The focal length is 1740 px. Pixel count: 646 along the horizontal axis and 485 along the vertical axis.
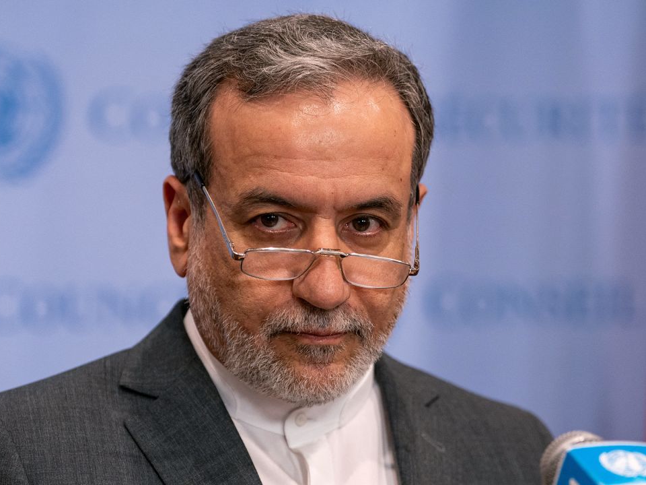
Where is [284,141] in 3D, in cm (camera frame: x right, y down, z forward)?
(-9, -25, 425)

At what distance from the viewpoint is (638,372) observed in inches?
301

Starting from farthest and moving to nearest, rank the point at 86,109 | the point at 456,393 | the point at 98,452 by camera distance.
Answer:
the point at 86,109
the point at 456,393
the point at 98,452

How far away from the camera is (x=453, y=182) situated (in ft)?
24.2

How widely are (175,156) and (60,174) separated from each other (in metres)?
1.84

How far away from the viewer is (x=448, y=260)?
7.34 m

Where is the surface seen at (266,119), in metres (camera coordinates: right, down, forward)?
(-0.14, -0.30, 4.31)

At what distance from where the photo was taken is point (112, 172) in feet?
22.1

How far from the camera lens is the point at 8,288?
6.58 metres

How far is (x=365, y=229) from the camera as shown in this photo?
446 centimetres

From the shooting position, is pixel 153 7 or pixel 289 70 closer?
pixel 289 70

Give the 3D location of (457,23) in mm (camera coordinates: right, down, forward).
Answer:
(572, -928, 7387)

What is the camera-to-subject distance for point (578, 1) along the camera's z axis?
7544mm

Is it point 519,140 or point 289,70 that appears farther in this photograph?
point 519,140

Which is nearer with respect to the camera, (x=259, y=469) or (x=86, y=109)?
(x=259, y=469)

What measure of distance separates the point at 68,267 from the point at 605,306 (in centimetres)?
236

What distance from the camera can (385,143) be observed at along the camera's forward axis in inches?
176

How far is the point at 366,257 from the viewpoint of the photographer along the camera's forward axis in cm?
434

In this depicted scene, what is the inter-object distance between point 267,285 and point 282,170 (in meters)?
0.28

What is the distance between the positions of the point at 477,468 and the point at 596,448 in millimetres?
1994

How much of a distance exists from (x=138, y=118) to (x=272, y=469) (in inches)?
101

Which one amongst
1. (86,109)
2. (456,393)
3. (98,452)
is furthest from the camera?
(86,109)

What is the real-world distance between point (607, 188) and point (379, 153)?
3.28 meters
